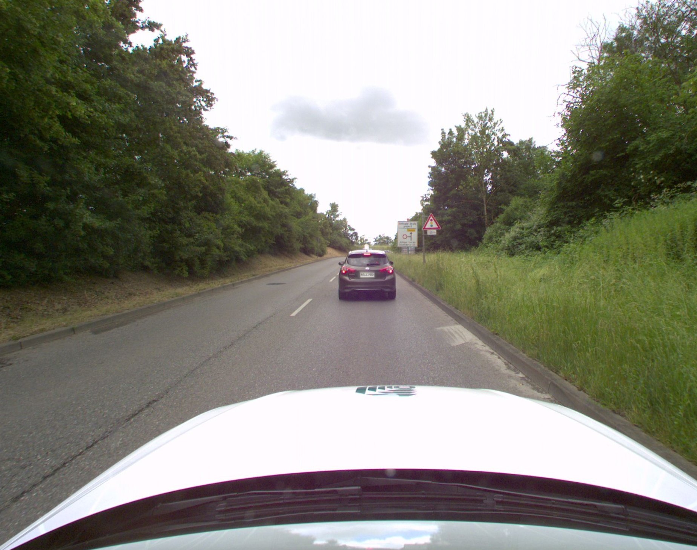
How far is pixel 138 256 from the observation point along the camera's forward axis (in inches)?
519

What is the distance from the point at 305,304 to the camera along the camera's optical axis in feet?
34.5

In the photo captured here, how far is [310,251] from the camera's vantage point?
49.1 metres

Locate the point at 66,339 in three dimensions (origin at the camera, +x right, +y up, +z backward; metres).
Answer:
(-4.79, -1.07, -6.86)

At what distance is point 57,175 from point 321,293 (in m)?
7.50

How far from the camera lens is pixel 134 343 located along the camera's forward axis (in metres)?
6.54

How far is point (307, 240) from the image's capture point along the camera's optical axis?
40575mm

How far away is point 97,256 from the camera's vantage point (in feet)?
33.2

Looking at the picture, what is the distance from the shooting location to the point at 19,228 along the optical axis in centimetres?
883

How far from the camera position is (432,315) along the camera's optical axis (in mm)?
8416

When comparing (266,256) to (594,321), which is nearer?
(594,321)

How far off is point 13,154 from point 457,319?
1017 cm

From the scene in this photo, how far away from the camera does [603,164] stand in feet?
51.2

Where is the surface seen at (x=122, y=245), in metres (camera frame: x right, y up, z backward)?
(-7.00, 0.95, -12.08)

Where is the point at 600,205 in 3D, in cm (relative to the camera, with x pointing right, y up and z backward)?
(1258, 341, -1689)

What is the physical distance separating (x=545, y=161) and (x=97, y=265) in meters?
20.8

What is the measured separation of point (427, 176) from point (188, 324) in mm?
33833

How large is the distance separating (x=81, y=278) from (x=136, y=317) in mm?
3396

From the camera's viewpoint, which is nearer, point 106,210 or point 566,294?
point 566,294

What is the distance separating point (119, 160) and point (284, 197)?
21.4 meters

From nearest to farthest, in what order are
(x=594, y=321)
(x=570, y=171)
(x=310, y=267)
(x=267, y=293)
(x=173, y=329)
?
1. (x=594, y=321)
2. (x=173, y=329)
3. (x=267, y=293)
4. (x=570, y=171)
5. (x=310, y=267)

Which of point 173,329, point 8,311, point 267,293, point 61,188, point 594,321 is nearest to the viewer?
point 594,321

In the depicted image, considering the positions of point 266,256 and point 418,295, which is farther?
point 266,256
